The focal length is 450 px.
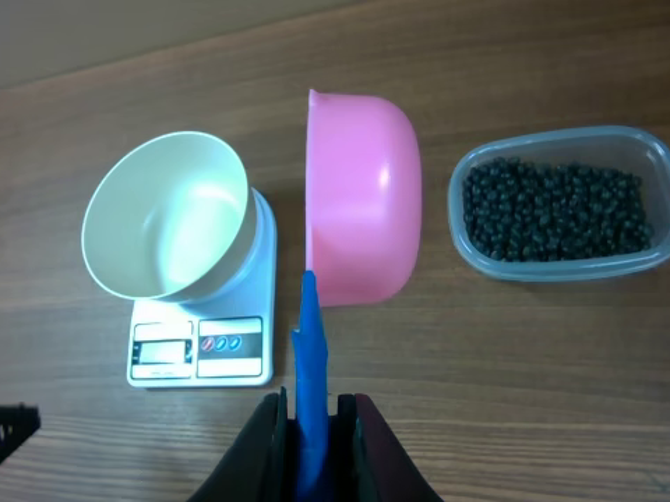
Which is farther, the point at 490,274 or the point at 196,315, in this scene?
the point at 196,315

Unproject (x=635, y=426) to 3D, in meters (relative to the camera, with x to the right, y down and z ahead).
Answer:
(0.224, 0.131, 0.343)

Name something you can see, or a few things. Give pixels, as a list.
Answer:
- clear tub (557, 209)

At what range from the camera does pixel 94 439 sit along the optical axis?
441mm

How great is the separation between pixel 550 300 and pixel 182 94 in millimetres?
508

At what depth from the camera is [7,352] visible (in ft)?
1.668

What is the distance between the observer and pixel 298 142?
0.519 metres

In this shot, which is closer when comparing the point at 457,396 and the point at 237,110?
the point at 457,396

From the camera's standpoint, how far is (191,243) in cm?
45.5

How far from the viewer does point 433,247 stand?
43.3 cm

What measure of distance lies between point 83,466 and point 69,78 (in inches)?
22.05

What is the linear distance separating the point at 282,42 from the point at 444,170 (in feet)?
0.958

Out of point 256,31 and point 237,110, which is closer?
point 237,110

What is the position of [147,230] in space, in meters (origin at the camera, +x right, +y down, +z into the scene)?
(-0.195, -0.021, 0.463)

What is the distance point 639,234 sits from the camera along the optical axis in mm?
357

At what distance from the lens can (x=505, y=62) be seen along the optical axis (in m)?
0.493

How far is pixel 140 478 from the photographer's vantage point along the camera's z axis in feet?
1.364

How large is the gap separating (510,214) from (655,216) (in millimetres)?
106
